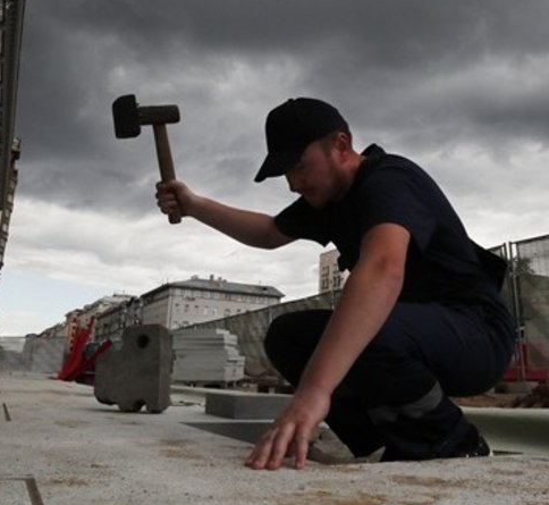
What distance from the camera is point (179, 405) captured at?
5090 mm

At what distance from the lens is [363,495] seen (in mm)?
1299

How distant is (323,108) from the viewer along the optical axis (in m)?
2.01

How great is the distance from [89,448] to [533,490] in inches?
54.4

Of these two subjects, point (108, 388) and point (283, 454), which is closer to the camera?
point (283, 454)

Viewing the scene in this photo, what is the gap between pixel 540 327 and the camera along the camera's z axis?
26.9 feet

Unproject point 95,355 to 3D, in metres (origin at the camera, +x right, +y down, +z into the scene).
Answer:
(-2.64, 1.52, 8.72)

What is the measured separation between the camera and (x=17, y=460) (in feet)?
5.52

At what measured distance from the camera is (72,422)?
2930 mm

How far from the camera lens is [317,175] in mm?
2044

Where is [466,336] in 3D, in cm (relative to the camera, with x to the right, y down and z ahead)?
(67, 29, 201)

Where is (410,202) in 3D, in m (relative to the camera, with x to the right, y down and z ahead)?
(0.42, -0.15, 1.77)

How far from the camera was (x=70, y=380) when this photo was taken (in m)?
10.7

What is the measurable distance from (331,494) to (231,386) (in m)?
11.8

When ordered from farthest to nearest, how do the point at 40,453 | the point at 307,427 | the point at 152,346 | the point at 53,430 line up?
the point at 152,346
the point at 53,430
the point at 40,453
the point at 307,427

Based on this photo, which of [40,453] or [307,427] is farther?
[40,453]

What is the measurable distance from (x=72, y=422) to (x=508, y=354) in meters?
2.08

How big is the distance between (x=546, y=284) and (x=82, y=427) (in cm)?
740

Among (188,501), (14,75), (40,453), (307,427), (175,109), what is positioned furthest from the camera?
(14,75)

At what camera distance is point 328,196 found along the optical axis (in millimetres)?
2157

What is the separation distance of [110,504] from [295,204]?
1610 millimetres

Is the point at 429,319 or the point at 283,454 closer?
the point at 283,454

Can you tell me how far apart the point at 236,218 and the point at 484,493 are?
5.70ft
